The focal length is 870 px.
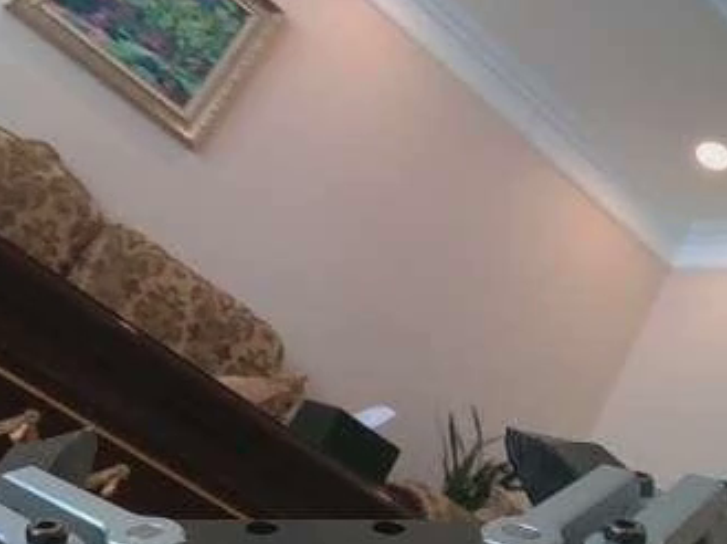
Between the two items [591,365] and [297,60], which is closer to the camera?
[297,60]

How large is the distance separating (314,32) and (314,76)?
0.571 ft

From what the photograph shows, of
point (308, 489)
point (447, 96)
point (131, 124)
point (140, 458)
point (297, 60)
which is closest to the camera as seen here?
point (140, 458)

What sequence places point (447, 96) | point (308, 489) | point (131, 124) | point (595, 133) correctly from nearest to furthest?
point (308, 489), point (131, 124), point (447, 96), point (595, 133)

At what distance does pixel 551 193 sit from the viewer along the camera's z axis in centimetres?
390.0

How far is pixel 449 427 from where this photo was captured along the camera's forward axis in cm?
343.3

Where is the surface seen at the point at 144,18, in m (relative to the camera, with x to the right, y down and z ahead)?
(-0.782, -0.906, 2.997)

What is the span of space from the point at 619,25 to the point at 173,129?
1.679 meters

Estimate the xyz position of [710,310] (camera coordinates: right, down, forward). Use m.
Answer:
(1.492, 0.165, 3.949)

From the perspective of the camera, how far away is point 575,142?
3.952 m

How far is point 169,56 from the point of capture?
303.9cm

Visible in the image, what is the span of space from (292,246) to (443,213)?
694 millimetres

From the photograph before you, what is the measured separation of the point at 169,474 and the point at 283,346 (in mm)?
2343

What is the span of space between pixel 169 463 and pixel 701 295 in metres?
3.571

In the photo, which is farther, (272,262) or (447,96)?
(447,96)

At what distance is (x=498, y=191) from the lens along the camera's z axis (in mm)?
3751

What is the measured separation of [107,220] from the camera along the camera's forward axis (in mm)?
2735

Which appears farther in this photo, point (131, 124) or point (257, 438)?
point (131, 124)

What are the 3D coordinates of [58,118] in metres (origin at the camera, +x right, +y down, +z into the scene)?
(-1.044, -0.527, 2.851)

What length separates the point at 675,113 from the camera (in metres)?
3.590

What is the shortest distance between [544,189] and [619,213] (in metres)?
0.440

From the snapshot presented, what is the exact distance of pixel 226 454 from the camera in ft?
3.048

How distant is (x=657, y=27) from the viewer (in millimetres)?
3193
